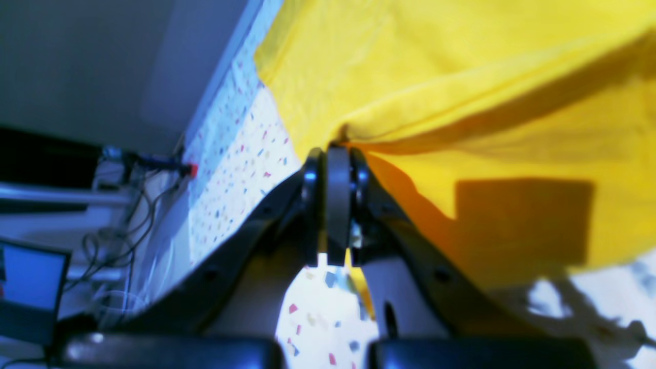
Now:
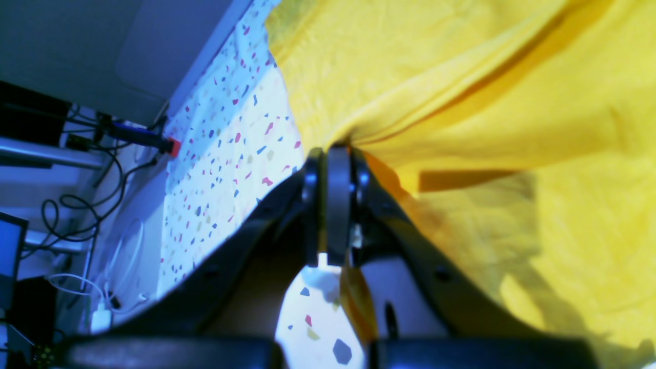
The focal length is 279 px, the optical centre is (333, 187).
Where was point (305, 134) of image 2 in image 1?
[291, 133]
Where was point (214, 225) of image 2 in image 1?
[231, 221]
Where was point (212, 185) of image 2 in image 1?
[226, 190]
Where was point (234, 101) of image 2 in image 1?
[236, 121]
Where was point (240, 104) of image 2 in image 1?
[241, 122]
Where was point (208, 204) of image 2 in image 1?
[224, 206]
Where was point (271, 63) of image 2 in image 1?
[261, 86]
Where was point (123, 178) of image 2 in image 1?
[151, 206]
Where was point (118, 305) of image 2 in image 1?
hidden
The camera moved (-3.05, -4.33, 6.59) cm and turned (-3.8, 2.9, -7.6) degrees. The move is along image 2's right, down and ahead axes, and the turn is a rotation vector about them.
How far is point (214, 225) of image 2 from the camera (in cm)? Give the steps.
Match in image 1: (231, 221)
Lens distortion: small
Without the rotation = (231, 221) rotated by (3.8, -2.9, 7.6) degrees = (213, 188)
Shift in y = 188 − 225 = -37 px
Pixels from centre = 188 − 187 = 1 px
Depth = (focal length × move down − pixels from centre × move ahead) ÷ shift = (279 × (-4.33) − 1 × 6.59) ÷ (-37) = (-1208.07 − 6.59) ÷ (-37) = -1214.66 ÷ (-37) = 32.8 cm
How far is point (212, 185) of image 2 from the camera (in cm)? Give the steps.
Match in image 1: (226, 190)
Lens distortion: small
Without the rotation = (226, 190) rotated by (3.8, -2.9, 7.6) degrees = (211, 156)
Shift in y = 156 − 185 = -29 px
Pixels from centre = 156 − 187 = -31 px
Depth = (focal length × move down − pixels from centre × move ahead) ÷ shift = (279 × (-4.33) − (-31) × 6.59) ÷ (-29) = (-1208.07 − (-204.29)) ÷ (-29) = -1003.78 ÷ (-29) = 34.6 cm
